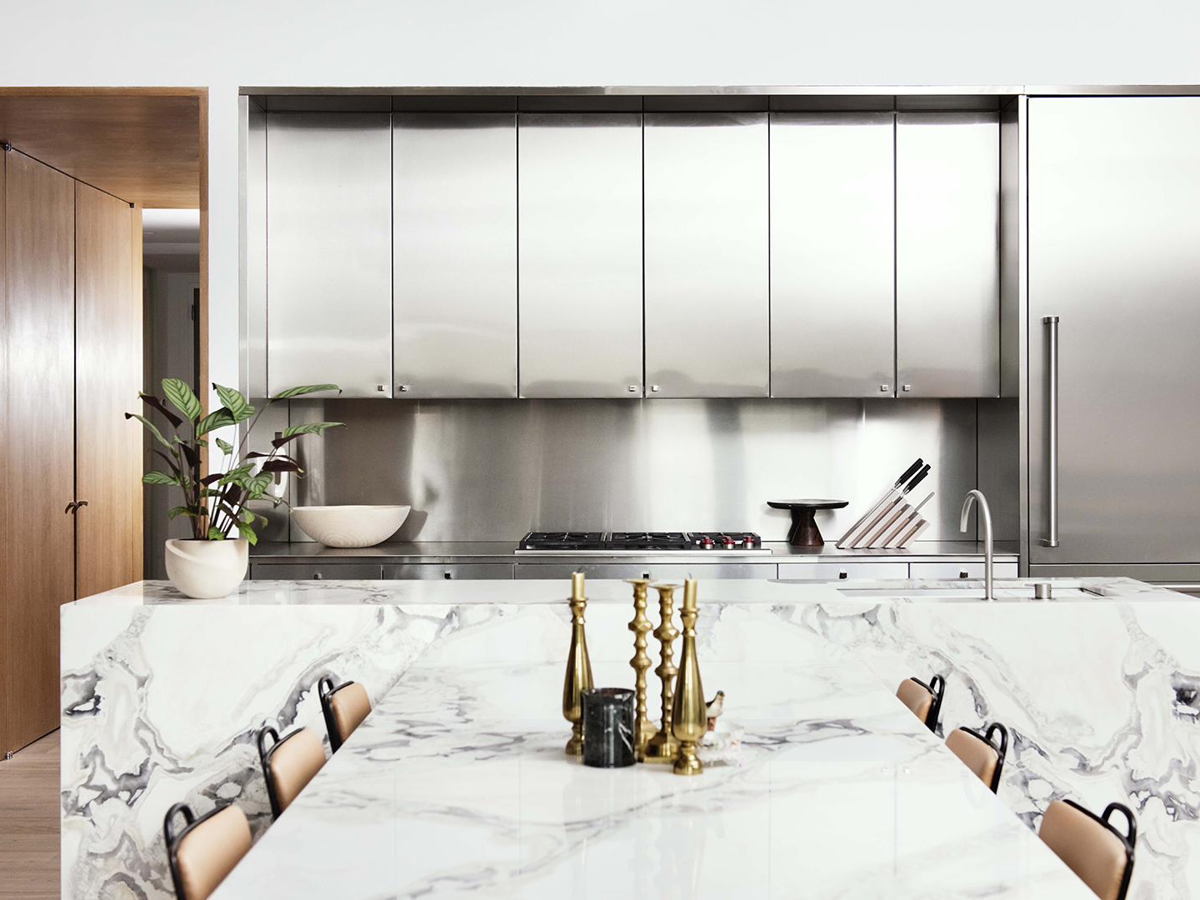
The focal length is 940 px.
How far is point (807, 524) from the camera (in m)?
4.016
